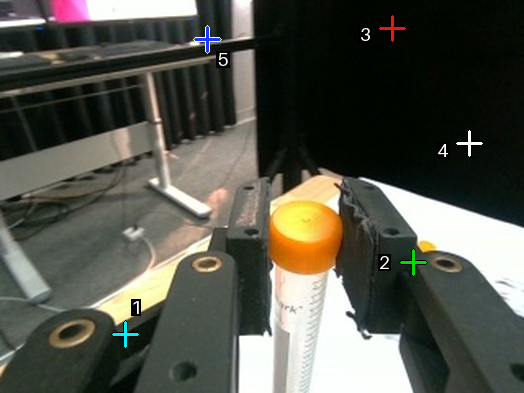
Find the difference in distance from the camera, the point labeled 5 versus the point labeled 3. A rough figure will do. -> 1220 millimeters
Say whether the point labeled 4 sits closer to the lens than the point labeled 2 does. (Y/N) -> N
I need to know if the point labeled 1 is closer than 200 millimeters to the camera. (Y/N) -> Y
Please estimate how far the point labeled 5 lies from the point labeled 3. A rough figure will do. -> 1523 millimeters
